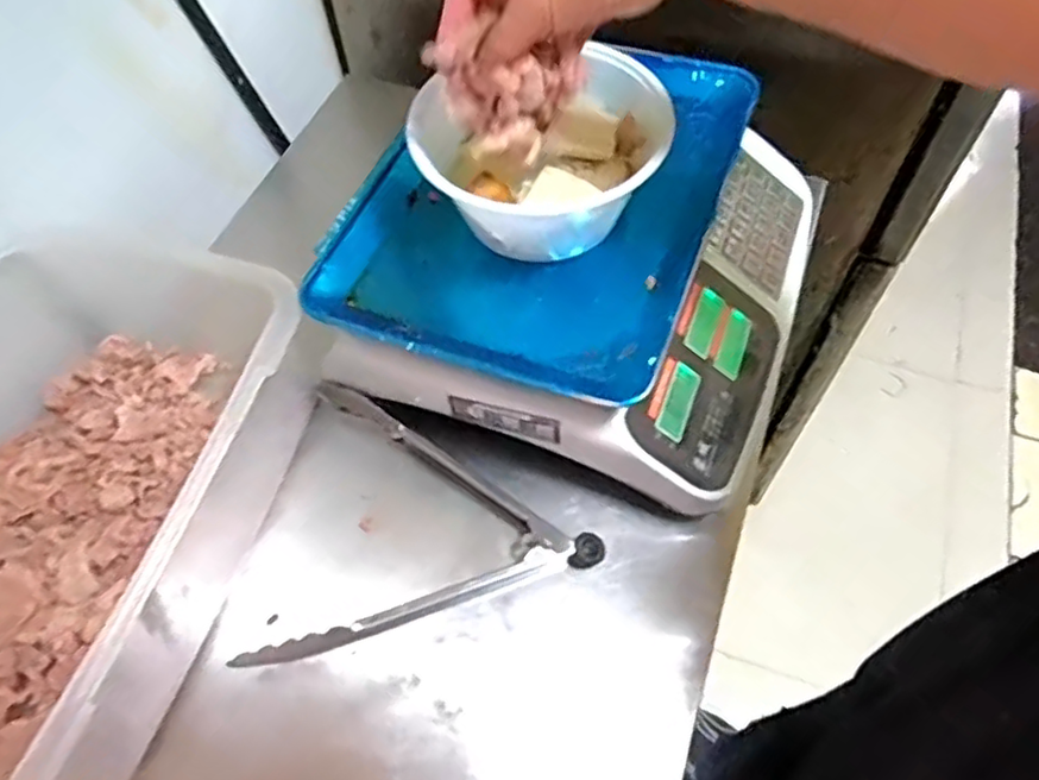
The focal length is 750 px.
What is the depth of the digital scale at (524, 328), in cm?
56.6
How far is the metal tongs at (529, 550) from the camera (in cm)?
51.5
